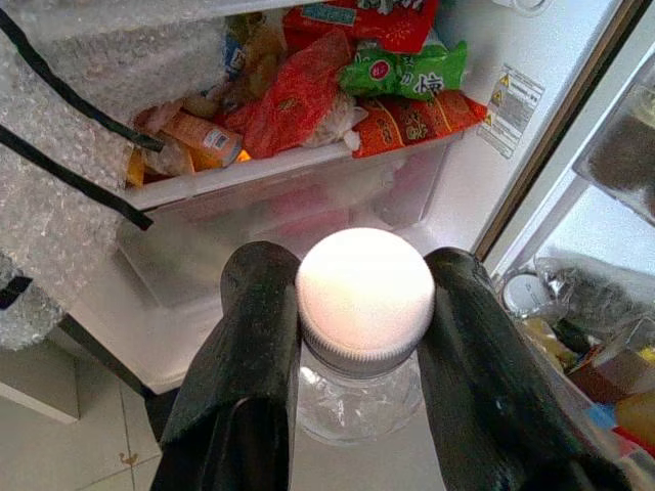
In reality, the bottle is 0.022 metres wide.
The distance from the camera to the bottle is 0.077 metres.
